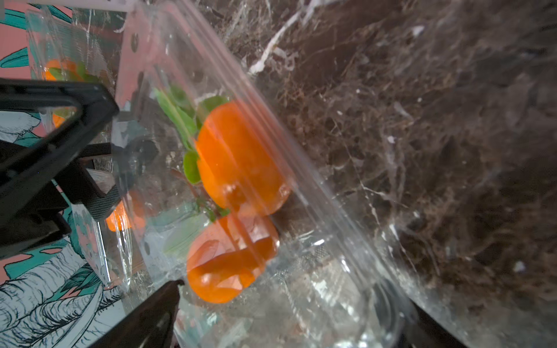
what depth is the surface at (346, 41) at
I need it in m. Approximately 0.107 meters.
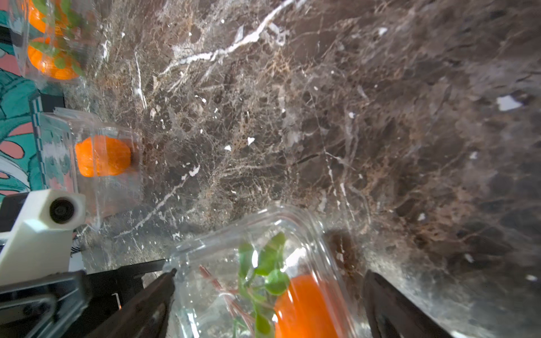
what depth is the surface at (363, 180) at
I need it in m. Approximately 0.124 meters.
